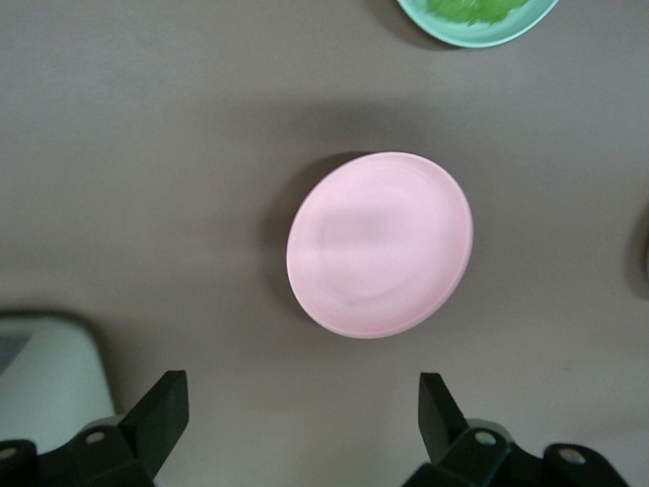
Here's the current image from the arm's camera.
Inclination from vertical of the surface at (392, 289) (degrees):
78
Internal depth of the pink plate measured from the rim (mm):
22
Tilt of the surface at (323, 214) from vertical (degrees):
76
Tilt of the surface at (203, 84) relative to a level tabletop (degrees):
0
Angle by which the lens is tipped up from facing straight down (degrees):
24
